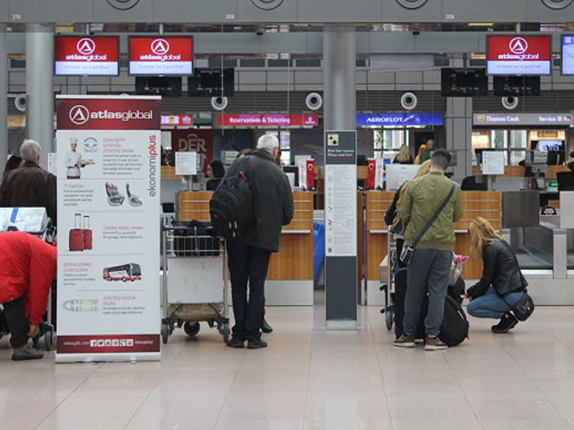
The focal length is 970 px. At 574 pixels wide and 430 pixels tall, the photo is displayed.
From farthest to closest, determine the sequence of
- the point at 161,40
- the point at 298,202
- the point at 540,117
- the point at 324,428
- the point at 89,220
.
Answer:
the point at 540,117, the point at 161,40, the point at 298,202, the point at 89,220, the point at 324,428

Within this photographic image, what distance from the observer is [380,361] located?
7.06m

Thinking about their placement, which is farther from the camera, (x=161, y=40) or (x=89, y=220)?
(x=161, y=40)

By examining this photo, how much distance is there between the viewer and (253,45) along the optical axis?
18.4 m

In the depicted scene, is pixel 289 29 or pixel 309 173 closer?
pixel 289 29

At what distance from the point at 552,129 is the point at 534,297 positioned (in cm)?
1882

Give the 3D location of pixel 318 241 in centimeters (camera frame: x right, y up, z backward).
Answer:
(37, -31, -1141)

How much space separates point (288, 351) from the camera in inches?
296

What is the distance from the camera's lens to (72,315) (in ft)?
22.7

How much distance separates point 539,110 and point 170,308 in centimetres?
2011

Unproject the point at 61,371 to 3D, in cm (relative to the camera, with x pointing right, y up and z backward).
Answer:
(-156, -108, -669)

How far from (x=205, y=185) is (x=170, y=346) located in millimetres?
6821

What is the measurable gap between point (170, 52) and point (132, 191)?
748cm

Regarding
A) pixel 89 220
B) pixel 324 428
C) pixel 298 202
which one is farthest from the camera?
pixel 298 202

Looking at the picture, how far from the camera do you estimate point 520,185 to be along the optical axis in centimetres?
1939

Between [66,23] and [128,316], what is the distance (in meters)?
4.04

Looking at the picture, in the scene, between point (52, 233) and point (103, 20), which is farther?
point (103, 20)

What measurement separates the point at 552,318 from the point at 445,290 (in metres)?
2.30

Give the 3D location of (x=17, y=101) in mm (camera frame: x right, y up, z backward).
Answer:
(-6121, 2584, -22007)

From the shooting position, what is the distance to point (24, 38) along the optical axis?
60.1 ft

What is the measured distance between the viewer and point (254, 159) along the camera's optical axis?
7.73 metres

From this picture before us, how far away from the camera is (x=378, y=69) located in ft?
60.5

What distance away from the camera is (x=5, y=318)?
23.5 feet
